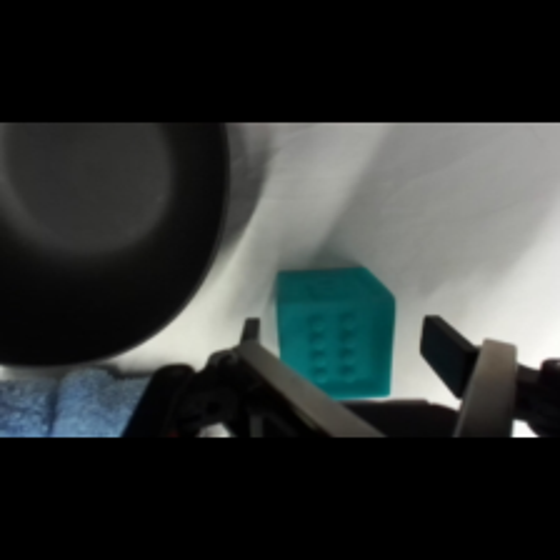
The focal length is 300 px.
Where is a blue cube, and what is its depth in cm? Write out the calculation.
Pixel: (336, 331)
Endpoints: (278, 333), (393, 333)
Size in the image = 393 - 278 = 115 px
Actual size ≈ 5.2 cm
Distance from the camera = focal length × actual size / size in the image = 300 × 5.2 / 115 = 13.6 cm
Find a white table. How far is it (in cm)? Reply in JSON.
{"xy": [476, 213], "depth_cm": 17.4}
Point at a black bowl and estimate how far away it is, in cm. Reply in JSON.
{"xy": [106, 231], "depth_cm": 17.3}
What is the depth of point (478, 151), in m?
0.166
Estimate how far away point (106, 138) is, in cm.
16.1
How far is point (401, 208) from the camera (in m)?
0.173
